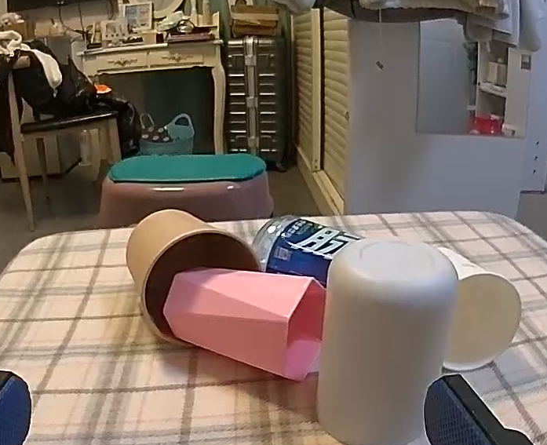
**How far does the surface at (34, 49) lie from the point of view of this shot in feet? Digits only.**
6.1

**What's the camera depth reading for the surface at (122, 77) in feet? Digits only.**
8.3

**From this vantage point, how far off is the surface at (264, 147) in feet? Digits only.**
8.4

**Judging by depth only, is the surface at (269, 391) nearer to the viewer than the surface at (27, 122)?**
yes

